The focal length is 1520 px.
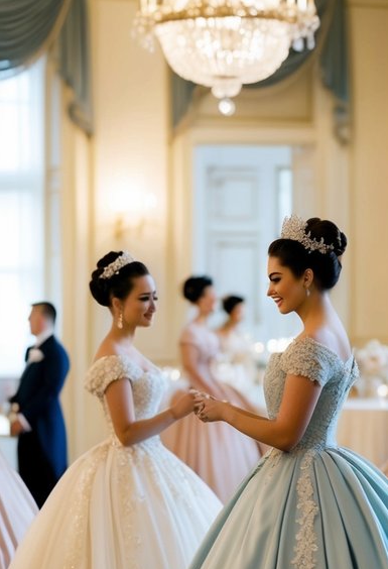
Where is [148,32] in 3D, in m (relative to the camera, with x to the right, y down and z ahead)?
(-0.25, -1.42, 8.73)

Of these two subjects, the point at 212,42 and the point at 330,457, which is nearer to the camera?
the point at 330,457

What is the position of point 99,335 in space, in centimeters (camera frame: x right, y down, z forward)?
(-71, 38, 1142)

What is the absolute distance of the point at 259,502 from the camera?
3783 mm

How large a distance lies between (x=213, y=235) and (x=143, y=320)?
7629 millimetres

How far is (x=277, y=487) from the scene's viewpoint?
12.5 feet

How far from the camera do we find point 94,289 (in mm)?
5116

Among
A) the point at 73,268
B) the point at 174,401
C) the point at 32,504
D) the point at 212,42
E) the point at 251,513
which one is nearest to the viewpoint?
the point at 251,513

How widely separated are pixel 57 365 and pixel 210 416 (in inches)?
162

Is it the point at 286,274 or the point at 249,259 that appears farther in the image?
the point at 249,259

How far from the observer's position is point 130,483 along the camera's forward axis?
4.97 meters

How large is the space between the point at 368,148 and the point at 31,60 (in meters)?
2.71

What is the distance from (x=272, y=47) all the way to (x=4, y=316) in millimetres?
3810

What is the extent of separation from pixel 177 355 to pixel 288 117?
2.08m

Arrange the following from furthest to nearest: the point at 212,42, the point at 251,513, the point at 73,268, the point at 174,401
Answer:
1. the point at 73,268
2. the point at 212,42
3. the point at 174,401
4. the point at 251,513

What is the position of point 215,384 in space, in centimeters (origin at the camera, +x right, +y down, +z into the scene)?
(12, 59, 896)

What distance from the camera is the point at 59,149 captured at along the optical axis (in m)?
11.5

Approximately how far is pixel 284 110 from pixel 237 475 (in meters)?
4.14

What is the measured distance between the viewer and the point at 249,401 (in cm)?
913

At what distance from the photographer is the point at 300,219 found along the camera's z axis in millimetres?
3947

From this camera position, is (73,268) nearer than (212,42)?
No

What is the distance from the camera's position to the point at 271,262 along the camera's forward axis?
395cm

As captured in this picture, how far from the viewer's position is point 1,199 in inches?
455
